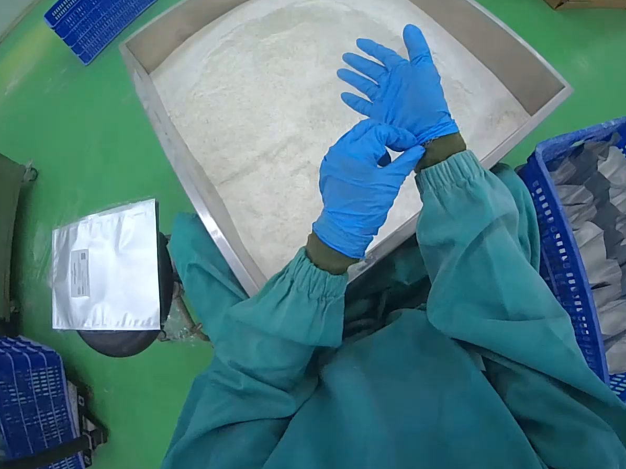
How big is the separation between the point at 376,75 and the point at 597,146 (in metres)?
0.65

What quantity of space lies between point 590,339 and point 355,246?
1.787 ft

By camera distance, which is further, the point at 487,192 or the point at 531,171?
the point at 531,171

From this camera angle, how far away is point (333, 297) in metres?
0.31

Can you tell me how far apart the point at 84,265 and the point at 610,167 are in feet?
4.37

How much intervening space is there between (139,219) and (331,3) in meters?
0.66

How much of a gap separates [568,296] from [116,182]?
86.33 inches

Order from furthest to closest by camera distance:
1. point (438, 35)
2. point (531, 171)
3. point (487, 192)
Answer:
1. point (438, 35)
2. point (531, 171)
3. point (487, 192)

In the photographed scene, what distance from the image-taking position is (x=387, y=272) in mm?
492

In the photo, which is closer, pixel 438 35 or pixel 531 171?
pixel 531 171

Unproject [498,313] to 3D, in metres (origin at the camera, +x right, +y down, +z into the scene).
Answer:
(0.181, 0.081, 0.274)

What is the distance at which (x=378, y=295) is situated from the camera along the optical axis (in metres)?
0.50

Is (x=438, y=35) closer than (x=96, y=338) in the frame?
No

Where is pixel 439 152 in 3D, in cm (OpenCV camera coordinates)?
(12.3, -7.9, 28.8)

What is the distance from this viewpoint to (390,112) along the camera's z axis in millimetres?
325

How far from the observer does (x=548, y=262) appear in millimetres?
543

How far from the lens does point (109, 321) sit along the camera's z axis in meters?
0.53

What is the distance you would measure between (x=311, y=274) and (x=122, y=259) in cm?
45.4

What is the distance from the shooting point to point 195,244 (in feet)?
1.55

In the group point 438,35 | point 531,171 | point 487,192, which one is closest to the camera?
point 487,192

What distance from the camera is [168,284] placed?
56.8 cm

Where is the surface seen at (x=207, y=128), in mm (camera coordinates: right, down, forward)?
(-259, -250, 718)

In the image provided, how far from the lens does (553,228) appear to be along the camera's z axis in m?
0.51
